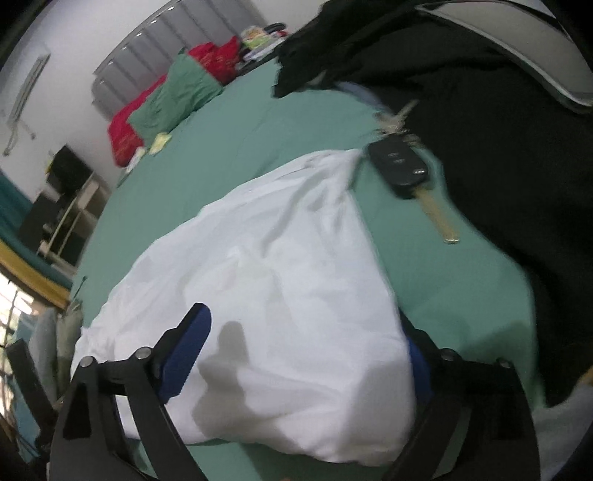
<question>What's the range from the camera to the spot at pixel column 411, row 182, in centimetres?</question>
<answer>approx. 14.1 centimetres</answer>
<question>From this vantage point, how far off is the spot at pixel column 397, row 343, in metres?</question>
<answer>approx. 0.095 metres</answer>
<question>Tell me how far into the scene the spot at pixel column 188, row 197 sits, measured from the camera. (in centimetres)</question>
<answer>approx. 33.0 centimetres</answer>
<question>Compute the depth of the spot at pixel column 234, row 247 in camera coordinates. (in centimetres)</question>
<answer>approx. 19.2 centimetres</answer>
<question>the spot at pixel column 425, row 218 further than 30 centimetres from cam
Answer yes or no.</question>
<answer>no</answer>
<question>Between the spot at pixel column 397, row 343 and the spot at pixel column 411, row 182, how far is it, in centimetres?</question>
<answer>approx. 10.8 centimetres</answer>
